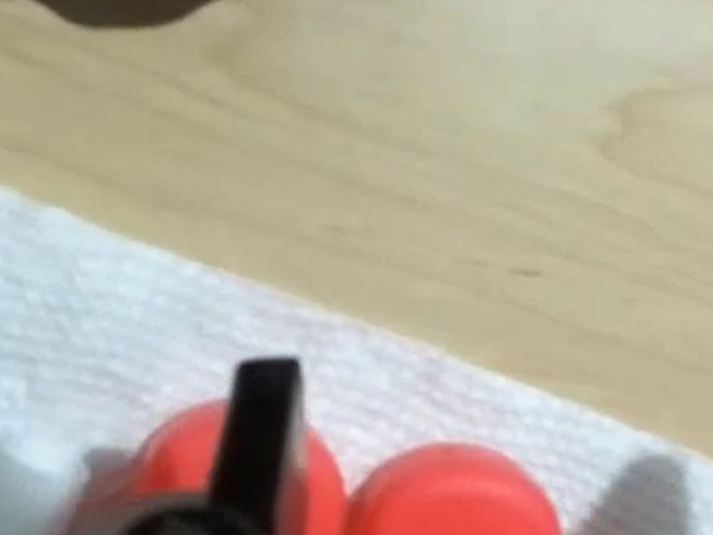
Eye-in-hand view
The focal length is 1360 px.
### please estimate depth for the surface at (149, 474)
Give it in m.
0.23 m

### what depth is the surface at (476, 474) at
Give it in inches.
9 in

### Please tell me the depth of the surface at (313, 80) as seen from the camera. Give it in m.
0.23 m

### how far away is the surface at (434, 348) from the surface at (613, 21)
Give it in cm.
7 cm

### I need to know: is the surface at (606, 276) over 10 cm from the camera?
yes

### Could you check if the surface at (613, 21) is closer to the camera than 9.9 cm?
no

